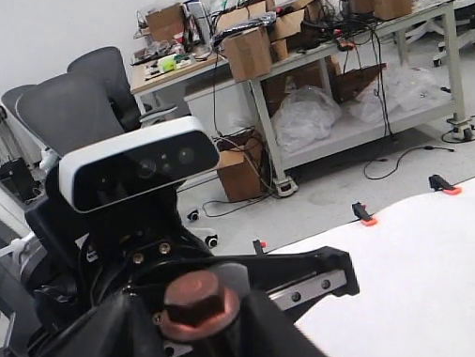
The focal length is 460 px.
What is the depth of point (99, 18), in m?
3.564
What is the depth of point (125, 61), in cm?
373.4
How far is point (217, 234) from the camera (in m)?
2.252
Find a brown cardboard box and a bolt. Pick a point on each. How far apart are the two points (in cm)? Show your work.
Brown cardboard box: at (165, 23), depth ≈ 342.4 cm
Bolt: at (163, 248), depth ≈ 19.7 cm
Gap across the image ≈ 133.2 cm
Depth gap = 342.4 − 19.7 = 322.7 cm
Total distance = √(gap across the image² + depth gap²) = √(133.2² + 322.7²) = 349.1 cm
